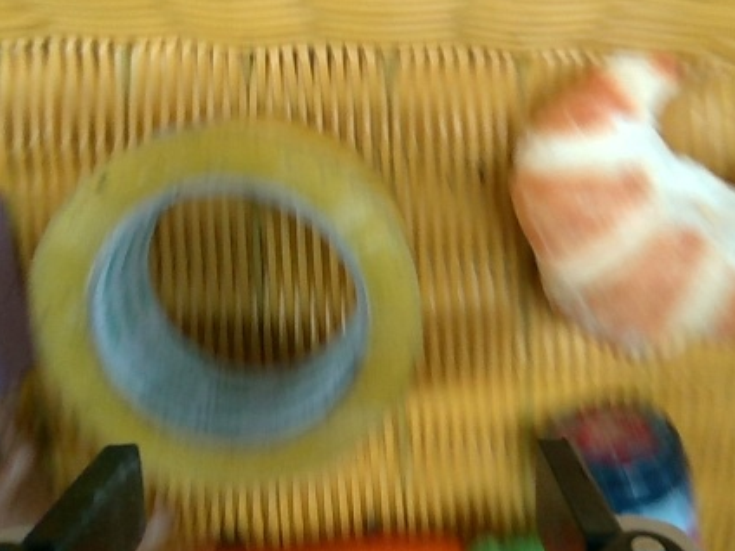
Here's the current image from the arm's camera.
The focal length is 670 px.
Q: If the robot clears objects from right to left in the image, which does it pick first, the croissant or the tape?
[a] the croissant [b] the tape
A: [a] the croissant
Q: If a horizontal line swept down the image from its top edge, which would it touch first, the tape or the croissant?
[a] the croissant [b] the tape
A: [a] the croissant
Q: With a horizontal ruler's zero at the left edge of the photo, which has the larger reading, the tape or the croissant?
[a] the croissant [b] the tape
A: [a] the croissant
